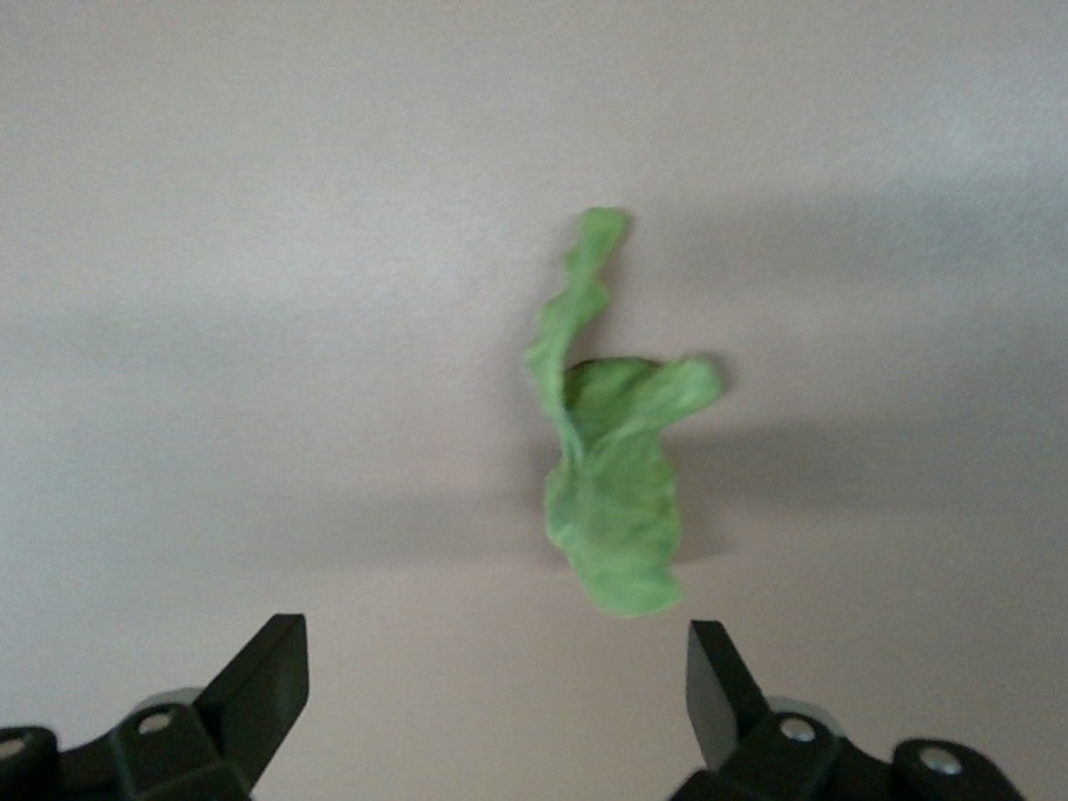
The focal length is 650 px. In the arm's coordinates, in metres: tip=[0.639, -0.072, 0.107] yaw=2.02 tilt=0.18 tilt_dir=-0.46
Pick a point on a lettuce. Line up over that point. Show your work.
Lettuce: pixel (614, 484)
Where the gripper would land: (549, 512)
Offset right in the image ≈ 0.026 m
Offset up in the image ≈ 0.015 m
Image right, in the arm's axes = (cos(yaw), sin(yaw)) = (cos(2.02), sin(2.02)) = (-0.434, 0.901)
Image up, in the arm's axes = (-sin(yaw), cos(yaw)) = (-0.901, -0.434)
Move = offset right × image right + offset up × image up = 0.026 × (-0.434, 0.901) + 0.015 × (-0.901, -0.434) = (-0.025, 0.017) m
Goal = tip + move = (0.639, -0.072) + (-0.025, 0.017) = (0.614, -0.055) m
Length of the move = √((-0.025)² + 0.017²) = 0.030 m
Already lined up (within 0.02 m)? 0.030 ≥ 0.02, so no
